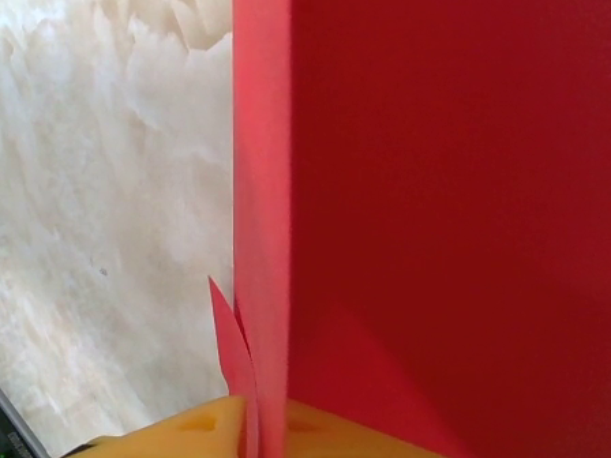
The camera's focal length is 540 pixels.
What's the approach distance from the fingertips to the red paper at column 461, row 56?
1.0 centimeters
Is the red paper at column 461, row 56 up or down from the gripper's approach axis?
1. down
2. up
2.
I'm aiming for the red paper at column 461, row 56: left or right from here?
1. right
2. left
1.
